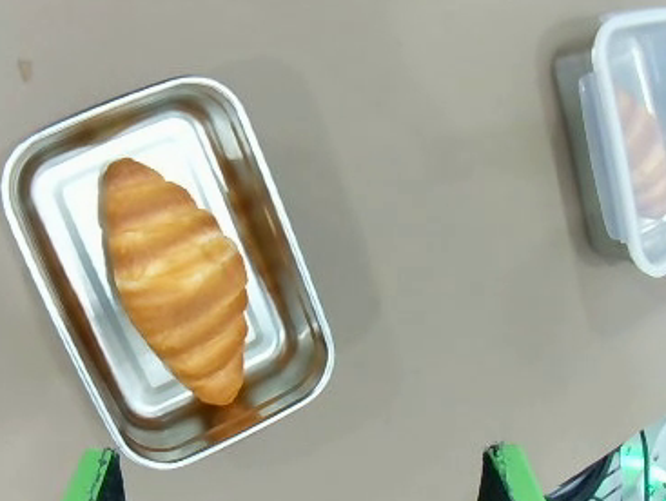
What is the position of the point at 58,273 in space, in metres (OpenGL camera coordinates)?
(-0.149, -0.012, -0.337)

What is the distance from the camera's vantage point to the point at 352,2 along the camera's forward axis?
15.55 inches

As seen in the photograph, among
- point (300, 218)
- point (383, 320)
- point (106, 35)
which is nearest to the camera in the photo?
point (106, 35)

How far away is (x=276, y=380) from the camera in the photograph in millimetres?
385

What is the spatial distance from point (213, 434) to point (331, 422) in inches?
3.82

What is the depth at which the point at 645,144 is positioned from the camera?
44.8 cm

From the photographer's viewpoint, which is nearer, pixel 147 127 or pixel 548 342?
pixel 147 127

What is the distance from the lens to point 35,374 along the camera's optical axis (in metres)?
0.340

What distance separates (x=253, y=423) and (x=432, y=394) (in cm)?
15.1

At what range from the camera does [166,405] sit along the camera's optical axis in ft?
1.207

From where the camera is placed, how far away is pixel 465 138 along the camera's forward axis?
0.438 m

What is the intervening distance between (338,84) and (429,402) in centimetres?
22.3

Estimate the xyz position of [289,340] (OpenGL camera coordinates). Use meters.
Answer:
(-0.026, -0.054, -0.394)

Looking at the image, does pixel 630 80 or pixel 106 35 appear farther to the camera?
pixel 630 80

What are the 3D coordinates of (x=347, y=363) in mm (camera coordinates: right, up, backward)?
(10, -73, -418)

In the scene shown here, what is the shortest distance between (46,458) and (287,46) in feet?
0.932

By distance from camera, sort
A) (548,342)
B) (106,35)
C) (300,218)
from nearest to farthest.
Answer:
(106,35)
(300,218)
(548,342)

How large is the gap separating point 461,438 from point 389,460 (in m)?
0.061

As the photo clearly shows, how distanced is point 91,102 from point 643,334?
1.566 feet

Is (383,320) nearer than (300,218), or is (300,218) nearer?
(300,218)

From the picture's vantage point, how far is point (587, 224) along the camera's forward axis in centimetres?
49.2

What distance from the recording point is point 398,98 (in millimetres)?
414

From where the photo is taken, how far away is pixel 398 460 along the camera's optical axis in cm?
44.3
